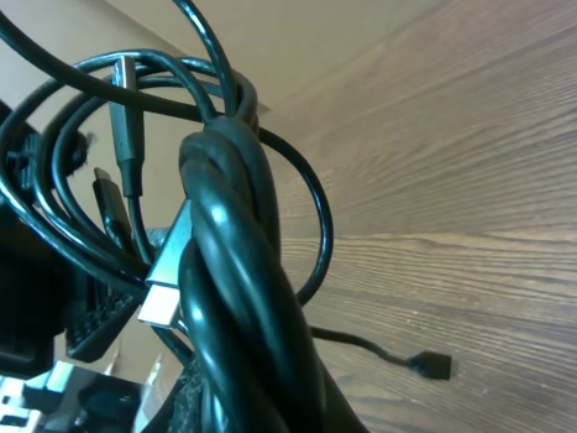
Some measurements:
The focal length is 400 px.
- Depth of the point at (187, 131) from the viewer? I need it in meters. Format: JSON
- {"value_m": 1.02}
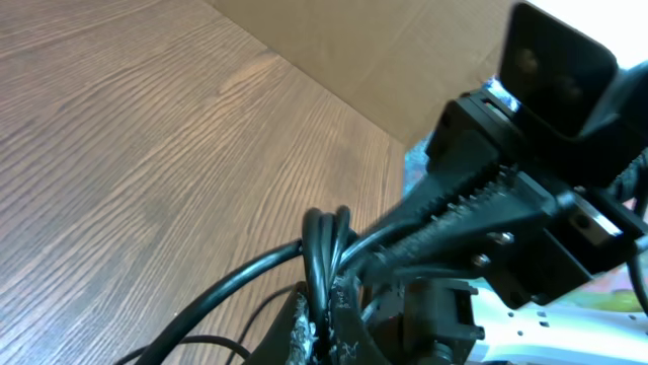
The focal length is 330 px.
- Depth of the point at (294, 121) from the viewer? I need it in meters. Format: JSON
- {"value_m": 0.66}
